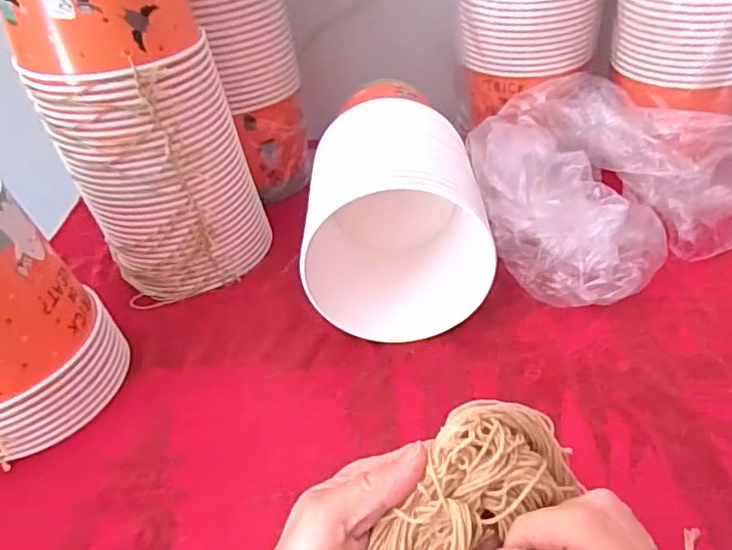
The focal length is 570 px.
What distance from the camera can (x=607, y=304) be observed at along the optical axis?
0.521m

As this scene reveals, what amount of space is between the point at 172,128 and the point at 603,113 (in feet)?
1.367

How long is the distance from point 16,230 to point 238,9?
0.335 meters

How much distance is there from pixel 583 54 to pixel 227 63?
0.410 m

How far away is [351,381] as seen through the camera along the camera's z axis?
1.676 ft

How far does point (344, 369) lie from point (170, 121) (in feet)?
0.889

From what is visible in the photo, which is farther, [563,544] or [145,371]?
[145,371]

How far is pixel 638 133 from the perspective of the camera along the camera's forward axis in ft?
1.834

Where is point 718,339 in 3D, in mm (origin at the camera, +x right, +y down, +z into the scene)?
(317, 58, 479)

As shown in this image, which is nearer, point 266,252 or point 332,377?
point 332,377

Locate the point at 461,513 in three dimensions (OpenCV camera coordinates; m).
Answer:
(0.043, 0.106, 0.246)

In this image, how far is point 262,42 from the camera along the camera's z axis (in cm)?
67.6

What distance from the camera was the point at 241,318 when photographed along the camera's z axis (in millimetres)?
595

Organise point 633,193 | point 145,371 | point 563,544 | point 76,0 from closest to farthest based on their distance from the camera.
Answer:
point 563,544
point 76,0
point 145,371
point 633,193

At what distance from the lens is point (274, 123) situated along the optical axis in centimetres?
72.0

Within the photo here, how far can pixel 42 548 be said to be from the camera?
43.7cm

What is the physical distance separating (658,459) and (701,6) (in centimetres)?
44.3

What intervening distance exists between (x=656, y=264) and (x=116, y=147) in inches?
20.06

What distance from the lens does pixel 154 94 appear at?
514 millimetres

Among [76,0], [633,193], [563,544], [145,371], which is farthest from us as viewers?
[633,193]

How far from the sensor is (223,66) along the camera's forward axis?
25.47 inches

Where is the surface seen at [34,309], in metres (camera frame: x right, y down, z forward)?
(-0.255, 0.028, 0.471)

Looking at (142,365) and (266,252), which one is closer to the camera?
(142,365)
